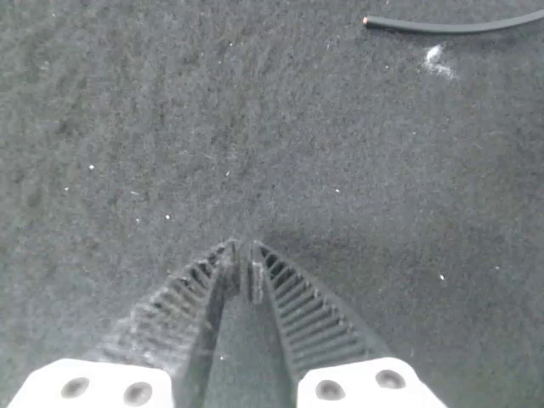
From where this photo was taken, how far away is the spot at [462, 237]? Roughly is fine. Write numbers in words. fourteen centimetres
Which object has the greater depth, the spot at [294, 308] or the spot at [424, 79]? the spot at [424, 79]
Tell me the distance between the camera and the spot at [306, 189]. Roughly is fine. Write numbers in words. fourteen centimetres
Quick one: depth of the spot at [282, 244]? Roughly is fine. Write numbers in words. fourteen centimetres
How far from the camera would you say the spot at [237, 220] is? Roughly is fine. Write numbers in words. fourteen centimetres
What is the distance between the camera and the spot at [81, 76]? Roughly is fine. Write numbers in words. fourteen centimetres
